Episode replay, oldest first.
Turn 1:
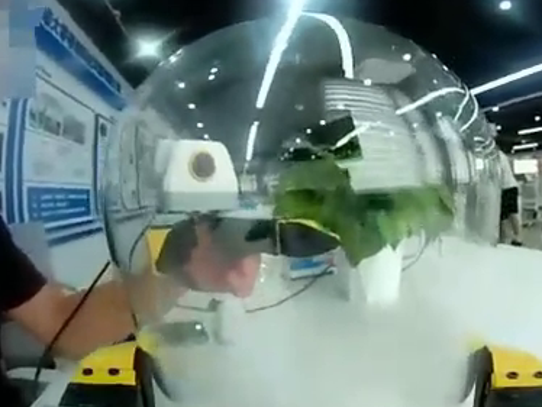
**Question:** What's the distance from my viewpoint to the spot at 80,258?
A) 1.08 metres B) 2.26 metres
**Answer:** B)

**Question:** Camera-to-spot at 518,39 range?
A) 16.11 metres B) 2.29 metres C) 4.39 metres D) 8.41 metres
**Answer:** B)

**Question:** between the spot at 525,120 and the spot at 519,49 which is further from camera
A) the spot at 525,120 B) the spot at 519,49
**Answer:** A)

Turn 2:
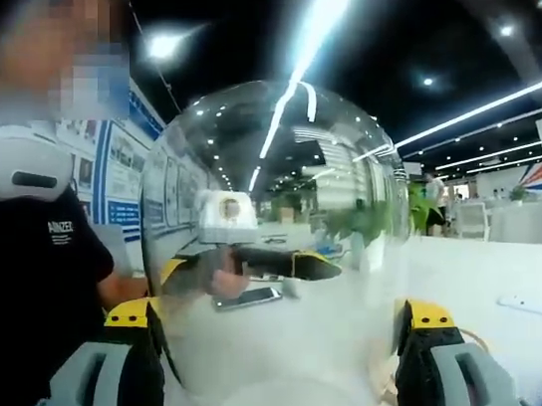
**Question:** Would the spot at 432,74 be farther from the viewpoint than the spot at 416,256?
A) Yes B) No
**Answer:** A)

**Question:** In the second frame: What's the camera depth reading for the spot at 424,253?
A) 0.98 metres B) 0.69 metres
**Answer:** B)

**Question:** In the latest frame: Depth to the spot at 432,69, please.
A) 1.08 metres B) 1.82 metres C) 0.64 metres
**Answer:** B)

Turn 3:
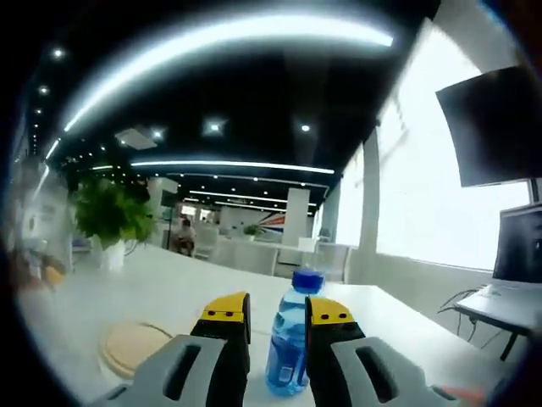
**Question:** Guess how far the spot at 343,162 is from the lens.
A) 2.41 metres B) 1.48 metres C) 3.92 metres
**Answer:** C)

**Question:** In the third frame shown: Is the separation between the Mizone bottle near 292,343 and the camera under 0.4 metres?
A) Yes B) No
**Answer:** A)

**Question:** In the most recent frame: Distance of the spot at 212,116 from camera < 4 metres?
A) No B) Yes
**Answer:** B)

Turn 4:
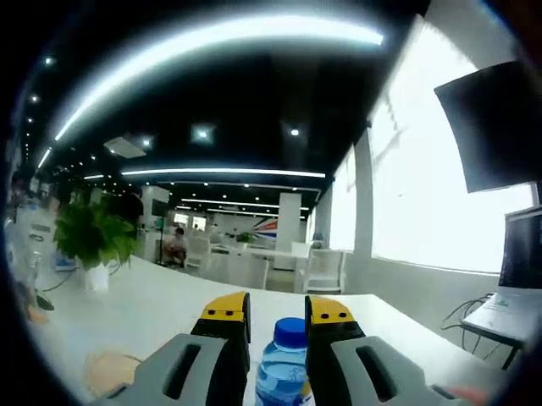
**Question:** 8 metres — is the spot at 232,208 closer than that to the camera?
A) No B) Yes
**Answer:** B)

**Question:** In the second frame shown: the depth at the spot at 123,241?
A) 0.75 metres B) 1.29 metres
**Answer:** B)

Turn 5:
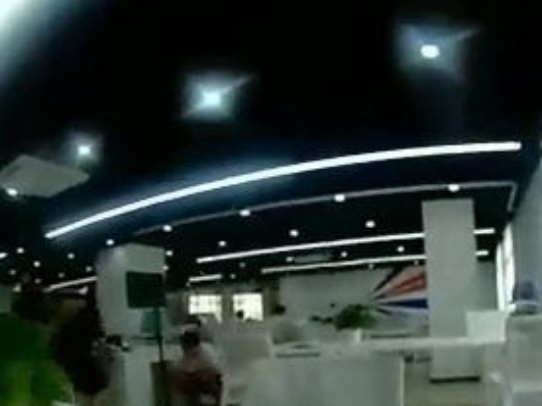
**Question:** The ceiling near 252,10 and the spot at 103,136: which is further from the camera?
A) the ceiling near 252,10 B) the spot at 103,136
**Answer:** B)

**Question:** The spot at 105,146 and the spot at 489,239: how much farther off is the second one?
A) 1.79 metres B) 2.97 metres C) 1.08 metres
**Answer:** C)

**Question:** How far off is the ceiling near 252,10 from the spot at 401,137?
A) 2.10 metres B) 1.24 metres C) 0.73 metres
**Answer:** A)

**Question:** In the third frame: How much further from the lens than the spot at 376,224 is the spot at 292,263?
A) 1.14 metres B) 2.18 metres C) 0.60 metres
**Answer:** B)

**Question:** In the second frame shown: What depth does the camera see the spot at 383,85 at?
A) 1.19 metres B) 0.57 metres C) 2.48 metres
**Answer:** C)

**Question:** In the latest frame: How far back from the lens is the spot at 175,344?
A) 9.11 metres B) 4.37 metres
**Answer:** B)

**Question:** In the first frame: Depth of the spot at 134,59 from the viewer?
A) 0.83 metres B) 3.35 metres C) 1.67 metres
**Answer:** B)

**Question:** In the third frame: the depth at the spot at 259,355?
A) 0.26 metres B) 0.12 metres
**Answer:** A)

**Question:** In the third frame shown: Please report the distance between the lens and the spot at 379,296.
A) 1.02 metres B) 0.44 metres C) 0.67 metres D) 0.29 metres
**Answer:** C)

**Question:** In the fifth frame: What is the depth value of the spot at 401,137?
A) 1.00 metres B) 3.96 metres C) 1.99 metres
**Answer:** B)

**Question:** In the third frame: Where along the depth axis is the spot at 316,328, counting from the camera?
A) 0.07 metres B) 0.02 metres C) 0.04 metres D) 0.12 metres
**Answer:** A)

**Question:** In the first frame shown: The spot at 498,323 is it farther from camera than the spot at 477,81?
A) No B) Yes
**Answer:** A)

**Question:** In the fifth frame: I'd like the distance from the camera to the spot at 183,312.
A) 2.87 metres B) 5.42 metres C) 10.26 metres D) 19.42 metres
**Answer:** B)

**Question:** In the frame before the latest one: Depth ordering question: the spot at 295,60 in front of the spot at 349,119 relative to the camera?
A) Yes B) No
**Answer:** A)

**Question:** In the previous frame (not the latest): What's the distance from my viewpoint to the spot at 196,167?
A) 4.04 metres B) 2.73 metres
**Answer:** A)

